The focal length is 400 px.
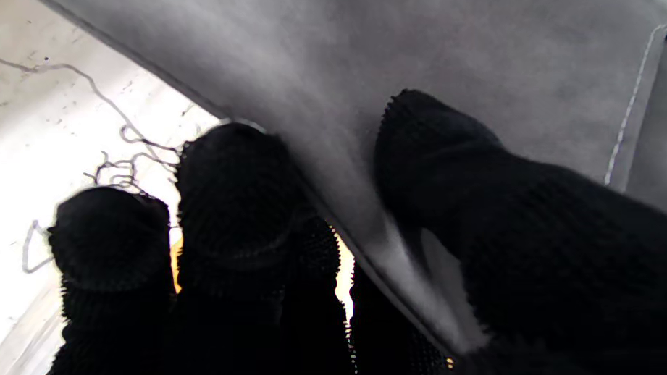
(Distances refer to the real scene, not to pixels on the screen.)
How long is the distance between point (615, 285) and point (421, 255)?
0.045 m

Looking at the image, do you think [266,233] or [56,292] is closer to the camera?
[266,233]

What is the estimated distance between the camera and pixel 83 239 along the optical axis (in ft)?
0.232

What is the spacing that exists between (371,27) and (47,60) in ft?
0.398

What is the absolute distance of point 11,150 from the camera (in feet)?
0.506

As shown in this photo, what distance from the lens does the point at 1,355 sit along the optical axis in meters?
0.288

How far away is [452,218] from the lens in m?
0.073

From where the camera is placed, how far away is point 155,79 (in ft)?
0.686

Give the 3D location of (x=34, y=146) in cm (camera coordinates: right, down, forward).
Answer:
(-13.2, -1.8, 16.4)

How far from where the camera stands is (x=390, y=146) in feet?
0.295

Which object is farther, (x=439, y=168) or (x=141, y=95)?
(x=141, y=95)

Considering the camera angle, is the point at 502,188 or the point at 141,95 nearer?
the point at 502,188

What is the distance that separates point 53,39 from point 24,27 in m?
0.012

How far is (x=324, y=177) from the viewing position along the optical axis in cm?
9.1

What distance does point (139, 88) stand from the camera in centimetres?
20.2

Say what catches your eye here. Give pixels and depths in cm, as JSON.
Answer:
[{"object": "grey pouch", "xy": [418, 25], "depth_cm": 15.7}]

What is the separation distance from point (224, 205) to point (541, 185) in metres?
0.052

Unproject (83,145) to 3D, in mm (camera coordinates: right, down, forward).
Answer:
(-130, -22, 195)
